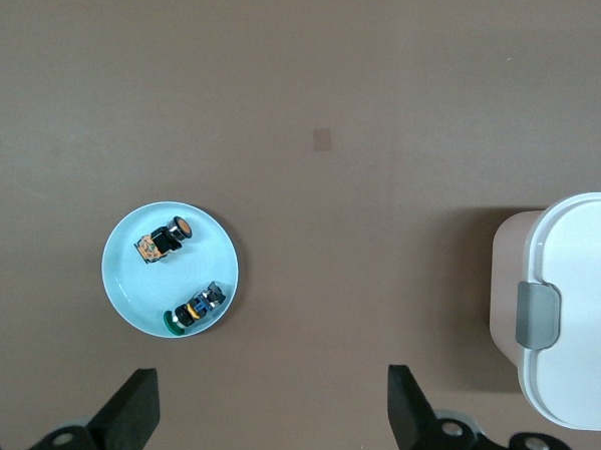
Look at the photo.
In this photo, of the light blue plate seen at (126,283) and the white box seen at (578,283), the more distant one is the light blue plate.
The segment joining the orange switch seen at (165,240) and the white box seen at (578,283) has a length of 463 mm.
The z-distance from the camera to the blue-bodied switch seen at (198,309) is 502 mm.
The camera is separated from the orange switch seen at (165,240) by 504 mm.
